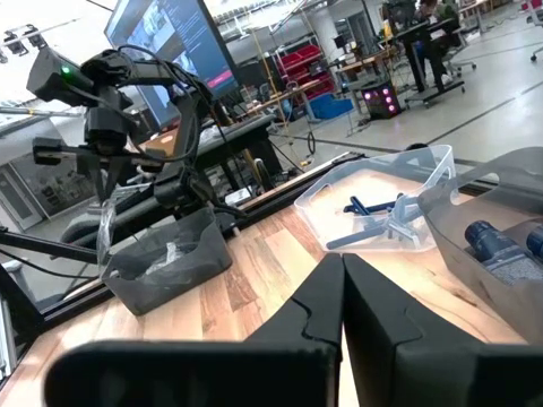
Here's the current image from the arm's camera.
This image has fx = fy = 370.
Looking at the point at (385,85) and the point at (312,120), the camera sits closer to the point at (385,85).
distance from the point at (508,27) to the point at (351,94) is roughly 2.44 m
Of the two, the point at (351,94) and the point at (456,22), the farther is the point at (351,94).
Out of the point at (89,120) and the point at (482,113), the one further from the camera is the point at (482,113).
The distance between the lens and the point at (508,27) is 4.24 m.
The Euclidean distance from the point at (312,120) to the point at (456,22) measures 1.77 m.
